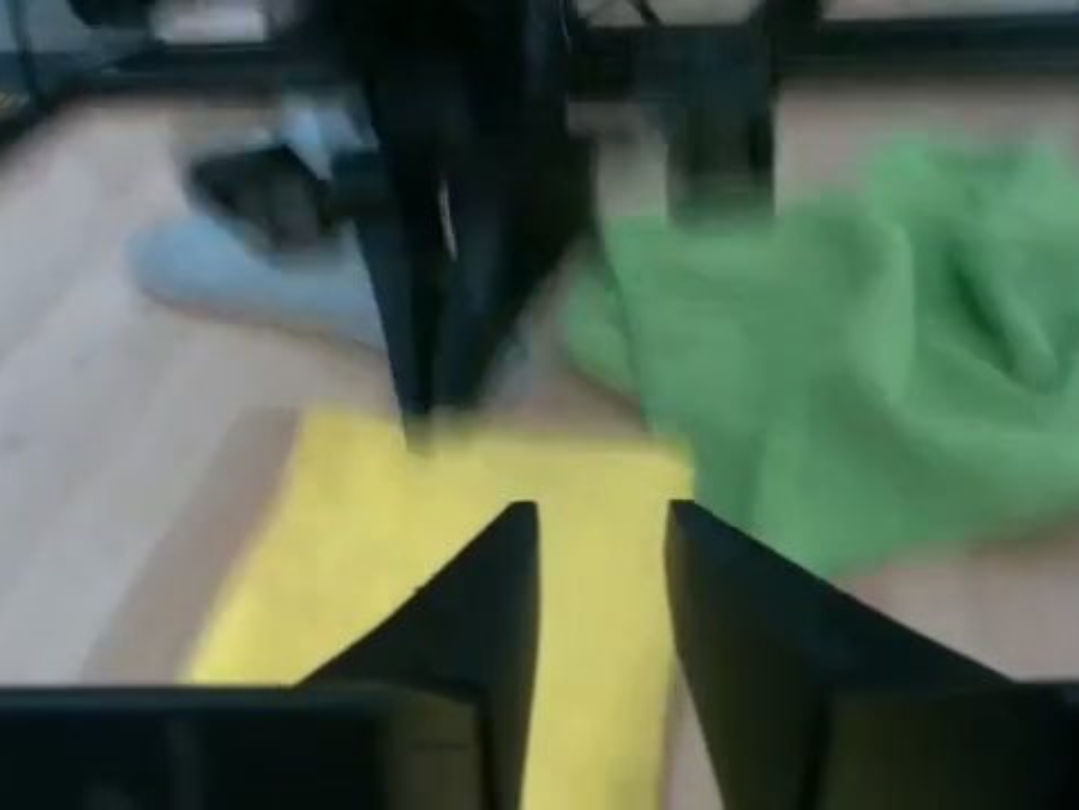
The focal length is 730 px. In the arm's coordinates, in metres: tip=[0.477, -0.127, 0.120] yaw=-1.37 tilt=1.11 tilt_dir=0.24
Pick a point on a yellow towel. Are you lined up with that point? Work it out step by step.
Yellow towel: at (381, 509)
Spot straight below the gripper: (614, 790)
Error right in the image ≈ -0.079 m
Error up in the image ≈ 0.096 m
Image right, in the arm's axes = (cos(yaw), sin(yaw)) = (cos(-1.37), sin(-1.37)) = (0.199, -0.980)
Image up, in the arm's axes = (-sin(yaw), cos(yaw)) = (0.980, 0.199)
Move = error right × image right + error up × image up = -0.079 × (0.199, -0.980) + 0.096 × (0.980, 0.199) = (0.078, 0.097) m
Goal = tip + move = (0.477, -0.127) + (0.078, 0.097) = (0.555, -0.030) m
Distance to move = √(0.078² + 0.097²) = 0.124 m
Lined up (within 0.02 m)? 0.124 ≥ 0.02, so no
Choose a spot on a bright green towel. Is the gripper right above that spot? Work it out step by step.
Bright green towel: at (929, 367)
Spot straight below the gripper: (614, 790)
Error right in the image ≈ 0.119 m
Error up in the image ≈ 0.124 m
Image right, in the arm's axes = (cos(yaw), sin(yaw)) = (cos(-1.37), sin(-1.37)) = (0.199, -0.980)
Image up, in the arm's axes = (-sin(yaw), cos(yaw)) = (0.980, 0.199)
Move = error right × image right + error up × image up = 0.119 × (0.199, -0.980) + 0.124 × (0.980, 0.199) = (0.145, -0.092) m
Goal = tip + move = (0.477, -0.127) + (0.145, -0.092) = (0.622, -0.219) m
Distance to move = √(0.145² + (-0.092)²) = 0.172 m
Lined up (within 0.02 m)? 0.172 ≥ 0.02, so no
